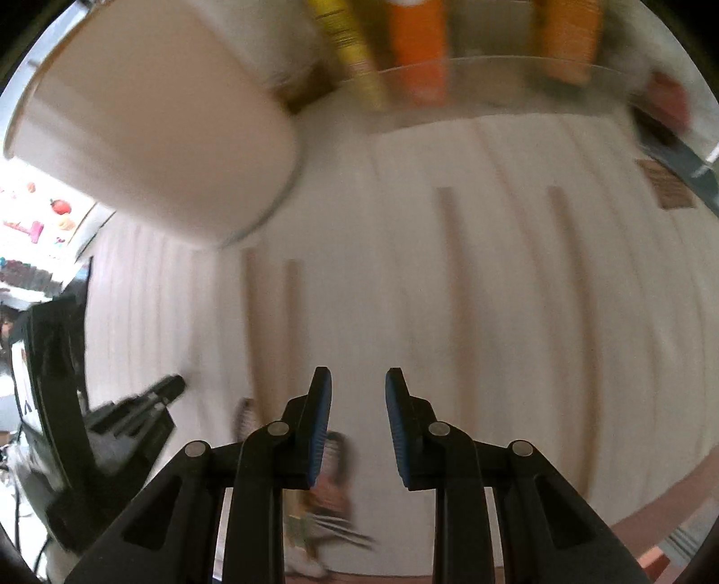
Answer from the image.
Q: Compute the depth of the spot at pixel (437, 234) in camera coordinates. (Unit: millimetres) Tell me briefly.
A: Close to 161 millimeters.
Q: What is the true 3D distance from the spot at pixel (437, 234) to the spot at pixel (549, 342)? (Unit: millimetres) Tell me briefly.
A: I get 93 millimeters.
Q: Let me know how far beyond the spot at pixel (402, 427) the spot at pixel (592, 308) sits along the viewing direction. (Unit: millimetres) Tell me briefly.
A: 46 millimeters farther.
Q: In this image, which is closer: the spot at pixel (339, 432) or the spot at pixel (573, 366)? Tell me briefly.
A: The spot at pixel (573, 366) is the nearer one.
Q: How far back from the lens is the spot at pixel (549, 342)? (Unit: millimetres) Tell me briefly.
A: 131 millimeters or so.
